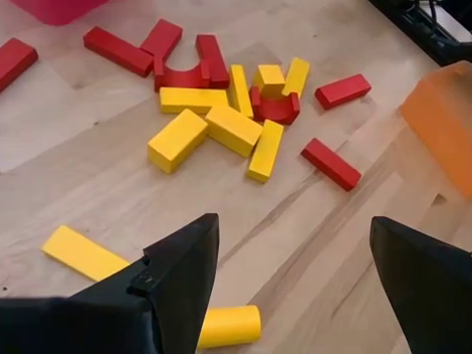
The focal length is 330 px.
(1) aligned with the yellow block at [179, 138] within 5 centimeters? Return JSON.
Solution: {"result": false}
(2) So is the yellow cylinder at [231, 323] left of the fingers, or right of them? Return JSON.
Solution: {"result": "left"}
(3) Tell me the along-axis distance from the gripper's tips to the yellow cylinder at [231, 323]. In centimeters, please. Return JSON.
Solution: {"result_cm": 11.6}
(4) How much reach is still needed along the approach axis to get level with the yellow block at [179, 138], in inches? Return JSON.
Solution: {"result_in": 8.8}
